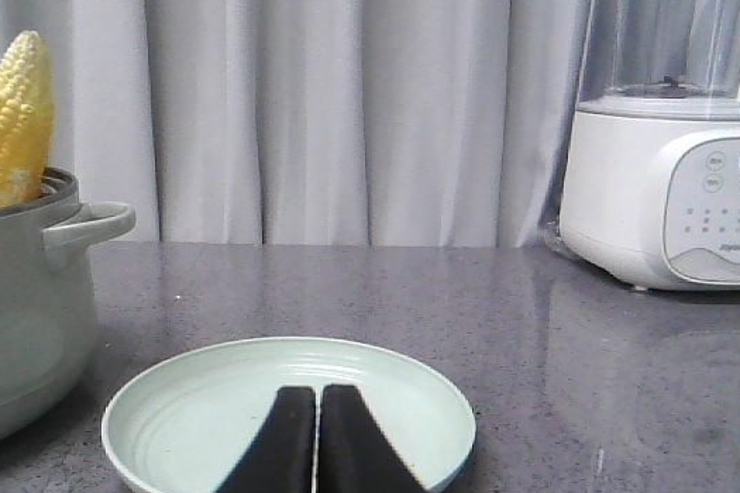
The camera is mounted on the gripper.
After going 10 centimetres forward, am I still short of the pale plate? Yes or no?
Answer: Yes.
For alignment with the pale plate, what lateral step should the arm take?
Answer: Maybe 7.7 centimetres left.
